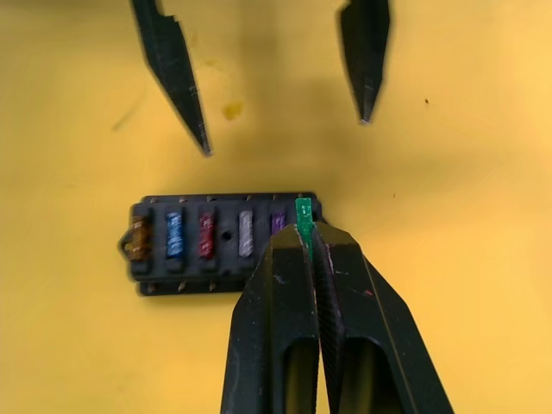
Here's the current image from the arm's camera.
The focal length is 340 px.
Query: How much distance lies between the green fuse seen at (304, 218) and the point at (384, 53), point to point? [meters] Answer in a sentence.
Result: The estimated distance from the point at (384, 53) to the green fuse seen at (304, 218) is 0.087 meters.
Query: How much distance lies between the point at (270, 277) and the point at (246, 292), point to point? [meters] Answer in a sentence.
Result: The estimated distance from the point at (246, 292) to the point at (270, 277) is 0.006 meters.
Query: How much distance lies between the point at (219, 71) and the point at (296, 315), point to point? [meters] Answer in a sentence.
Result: The estimated distance from the point at (296, 315) to the point at (219, 71) is 0.179 meters.
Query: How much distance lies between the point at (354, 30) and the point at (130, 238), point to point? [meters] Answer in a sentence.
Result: The estimated distance from the point at (130, 238) to the point at (354, 30) is 0.133 meters.
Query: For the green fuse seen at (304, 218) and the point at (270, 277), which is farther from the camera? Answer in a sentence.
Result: In terms of distance to the camera, between the green fuse seen at (304, 218) and the point at (270, 277) the larger belongs to the green fuse seen at (304, 218).
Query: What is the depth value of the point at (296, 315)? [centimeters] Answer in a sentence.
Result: In camera coordinates, the point at (296, 315) has a depth of 6.1 centimeters.
